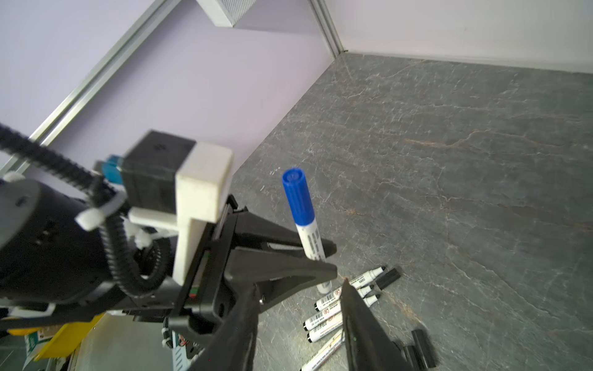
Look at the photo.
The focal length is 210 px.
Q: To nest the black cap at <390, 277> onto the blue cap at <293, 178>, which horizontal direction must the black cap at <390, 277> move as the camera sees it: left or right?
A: left
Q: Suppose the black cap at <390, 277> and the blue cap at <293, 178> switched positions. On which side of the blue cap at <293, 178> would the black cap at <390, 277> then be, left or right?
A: left
